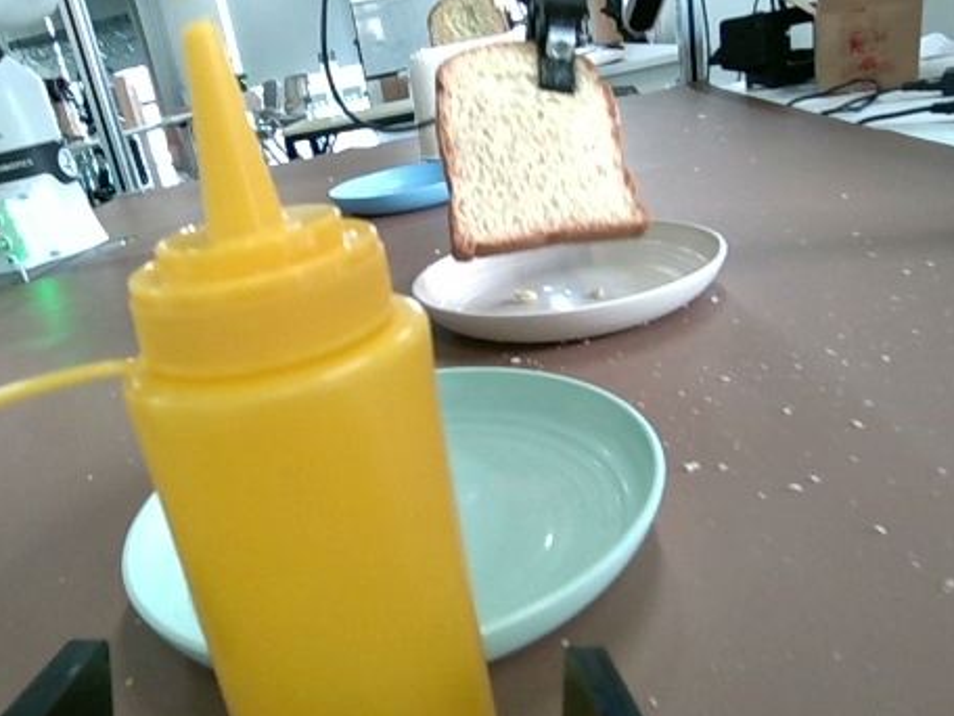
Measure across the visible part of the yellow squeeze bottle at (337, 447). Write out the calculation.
Physical size ≈ 4.3 cm
Endpoints: (153, 480), (441, 430)
Apparent size = √((441 − 153)² + (480 − 430)²) = 292 px
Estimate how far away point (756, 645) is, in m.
0.229
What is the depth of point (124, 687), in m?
0.264
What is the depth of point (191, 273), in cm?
10.6
